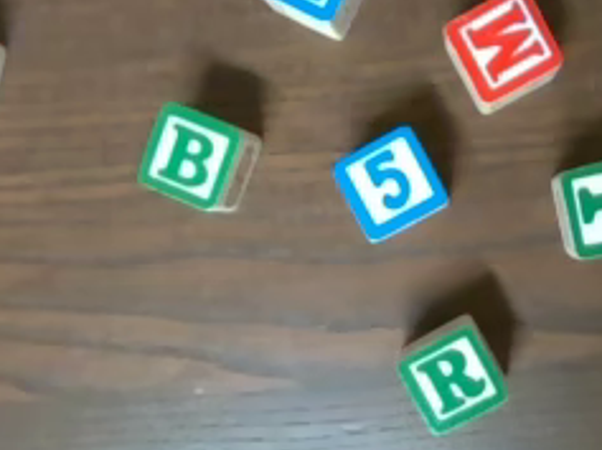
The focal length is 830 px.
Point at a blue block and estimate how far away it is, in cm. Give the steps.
Location: (387, 179)
Edge pixels: (368, 145), (413, 225)
Apparent size = sqrt((413 - 368)^2 + (225 - 145)^2) = 92 px
Actual size: about 3.1 cm
Depth = focal length * actual size / apparent size = 830 * 3.1 / 92 = 28.0 cm
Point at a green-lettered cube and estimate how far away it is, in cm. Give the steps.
Location: (201, 153)
Edge pixels: (181, 202), (216, 121)
Apparent size = sqrt((216 - 181)^2 + (202 - 121)^2) = 88 px
Actual size: about 3.1 cm
Depth = focal length * actual size / apparent size = 830 * 3.1 / 88 = 29.2 cm
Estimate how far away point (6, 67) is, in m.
0.317
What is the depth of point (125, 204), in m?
0.319
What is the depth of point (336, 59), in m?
0.306
